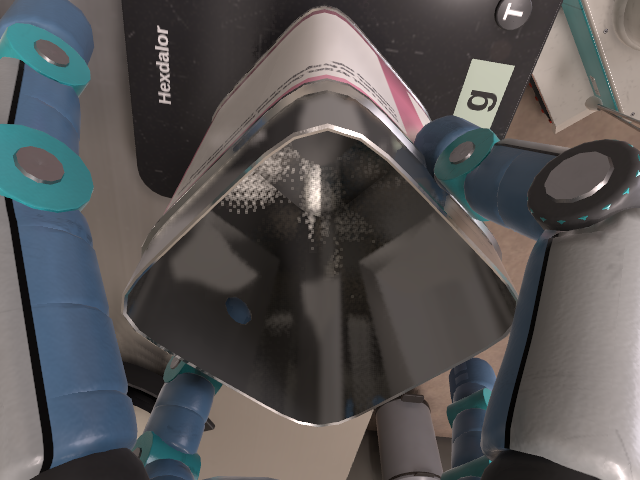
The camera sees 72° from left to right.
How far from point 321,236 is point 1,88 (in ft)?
0.49

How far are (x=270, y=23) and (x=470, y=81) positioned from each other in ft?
0.37

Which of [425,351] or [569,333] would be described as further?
[425,351]

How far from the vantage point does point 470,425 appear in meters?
0.13

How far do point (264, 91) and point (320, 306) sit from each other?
0.08 metres

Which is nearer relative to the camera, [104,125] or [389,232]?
[389,232]

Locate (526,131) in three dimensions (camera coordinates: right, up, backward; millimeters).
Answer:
(575, 302, -1236)

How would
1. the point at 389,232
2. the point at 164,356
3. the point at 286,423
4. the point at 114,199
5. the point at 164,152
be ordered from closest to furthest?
the point at 389,232, the point at 164,152, the point at 114,199, the point at 164,356, the point at 286,423

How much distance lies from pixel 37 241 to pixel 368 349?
0.347 feet

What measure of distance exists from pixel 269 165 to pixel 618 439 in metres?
0.18

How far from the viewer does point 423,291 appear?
13.8 centimetres

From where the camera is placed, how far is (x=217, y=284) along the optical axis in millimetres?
138

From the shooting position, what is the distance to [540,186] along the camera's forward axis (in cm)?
6.5

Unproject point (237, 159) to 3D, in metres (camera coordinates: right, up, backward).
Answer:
(-0.017, 0.017, -0.091)

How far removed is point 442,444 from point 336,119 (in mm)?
2350

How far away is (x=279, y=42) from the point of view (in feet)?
0.54

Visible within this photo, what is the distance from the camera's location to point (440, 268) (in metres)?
0.14

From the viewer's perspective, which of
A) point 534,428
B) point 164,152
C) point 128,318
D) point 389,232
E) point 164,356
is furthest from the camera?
point 164,356

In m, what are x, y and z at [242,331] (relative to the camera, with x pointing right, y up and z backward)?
(-0.023, -0.028, -0.134)

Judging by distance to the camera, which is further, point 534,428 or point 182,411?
point 182,411

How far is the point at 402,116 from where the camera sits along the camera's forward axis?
0.391 ft

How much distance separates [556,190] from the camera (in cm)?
6.2

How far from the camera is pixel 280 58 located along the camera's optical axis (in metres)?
0.14
